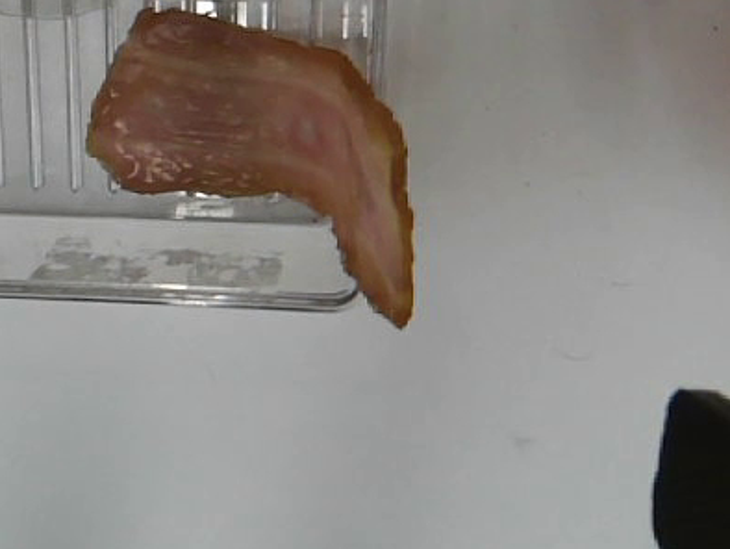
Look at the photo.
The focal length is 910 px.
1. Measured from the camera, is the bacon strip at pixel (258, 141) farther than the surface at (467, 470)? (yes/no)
no
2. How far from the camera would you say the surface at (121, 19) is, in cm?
about 23.9 cm
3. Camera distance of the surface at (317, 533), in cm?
about 28.6 cm
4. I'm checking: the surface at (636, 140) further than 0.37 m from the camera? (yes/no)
no
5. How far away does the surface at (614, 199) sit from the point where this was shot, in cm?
about 25.8 cm
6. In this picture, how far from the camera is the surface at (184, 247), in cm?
about 25.8 cm
